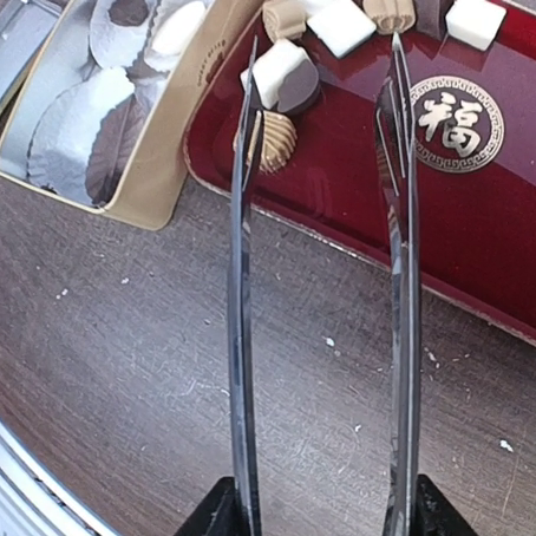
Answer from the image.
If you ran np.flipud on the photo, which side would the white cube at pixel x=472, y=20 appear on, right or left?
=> right
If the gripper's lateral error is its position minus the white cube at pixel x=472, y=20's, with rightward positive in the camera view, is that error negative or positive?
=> negative
